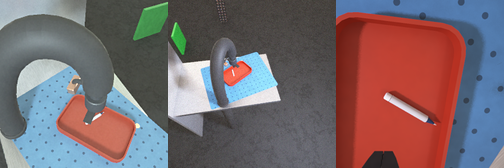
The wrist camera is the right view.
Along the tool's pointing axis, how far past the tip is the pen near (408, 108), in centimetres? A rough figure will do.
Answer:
9
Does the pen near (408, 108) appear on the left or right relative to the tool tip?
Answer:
right
